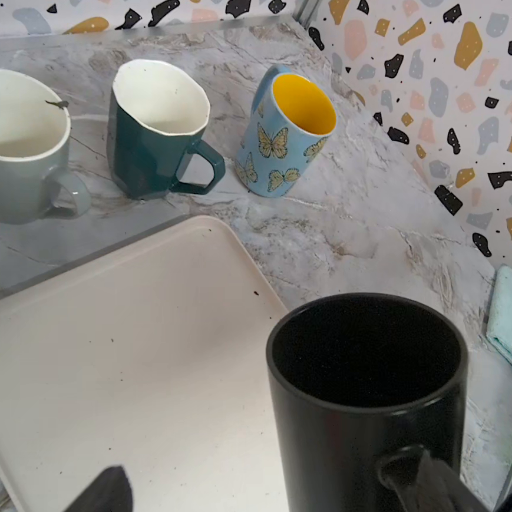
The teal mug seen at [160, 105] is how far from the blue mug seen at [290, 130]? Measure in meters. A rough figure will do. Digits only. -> 0.13
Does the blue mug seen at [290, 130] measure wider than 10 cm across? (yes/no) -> No.
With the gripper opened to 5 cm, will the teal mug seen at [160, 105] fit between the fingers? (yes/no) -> No.
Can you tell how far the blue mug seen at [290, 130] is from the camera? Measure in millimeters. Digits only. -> 416
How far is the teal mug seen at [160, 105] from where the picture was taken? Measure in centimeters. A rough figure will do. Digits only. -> 39
